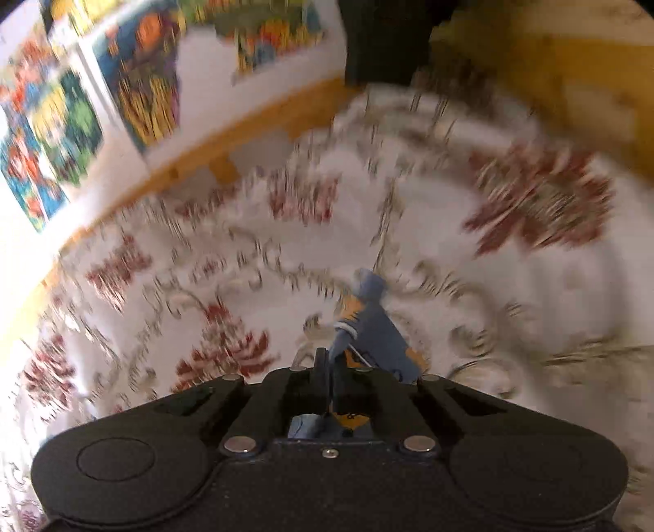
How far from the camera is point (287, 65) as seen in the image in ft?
1.712

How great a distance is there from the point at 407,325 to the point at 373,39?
31.8 centimetres

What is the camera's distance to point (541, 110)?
0.284 m

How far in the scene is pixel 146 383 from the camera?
34.4 cm

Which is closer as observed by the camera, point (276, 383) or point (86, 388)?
point (276, 383)

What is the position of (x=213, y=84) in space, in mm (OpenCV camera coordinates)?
(-256, -428, 525)

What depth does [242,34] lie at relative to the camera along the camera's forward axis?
0.465 m

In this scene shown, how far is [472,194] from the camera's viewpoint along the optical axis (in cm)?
26.4

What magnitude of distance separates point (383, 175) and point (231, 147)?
40.3 cm

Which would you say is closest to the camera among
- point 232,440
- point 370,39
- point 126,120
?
point 232,440

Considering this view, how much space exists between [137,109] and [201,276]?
19.57 inches

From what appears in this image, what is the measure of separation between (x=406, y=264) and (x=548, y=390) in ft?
0.590

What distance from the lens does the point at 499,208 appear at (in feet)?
0.742

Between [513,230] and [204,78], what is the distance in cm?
65.7

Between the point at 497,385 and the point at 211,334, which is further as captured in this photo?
the point at 211,334

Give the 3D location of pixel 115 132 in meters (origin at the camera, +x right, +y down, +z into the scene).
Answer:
(-0.527, -0.364, 0.539)

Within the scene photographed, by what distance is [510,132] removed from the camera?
214 mm

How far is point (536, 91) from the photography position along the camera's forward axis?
0.907 ft

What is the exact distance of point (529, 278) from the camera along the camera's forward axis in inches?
6.87

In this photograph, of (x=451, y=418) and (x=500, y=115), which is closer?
(x=451, y=418)

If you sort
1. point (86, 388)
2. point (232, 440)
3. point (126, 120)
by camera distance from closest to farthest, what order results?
point (232, 440), point (86, 388), point (126, 120)

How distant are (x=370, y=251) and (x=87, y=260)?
54.7 cm

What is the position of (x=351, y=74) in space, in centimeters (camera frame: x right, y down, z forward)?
(2.5, -26.2, 32.2)
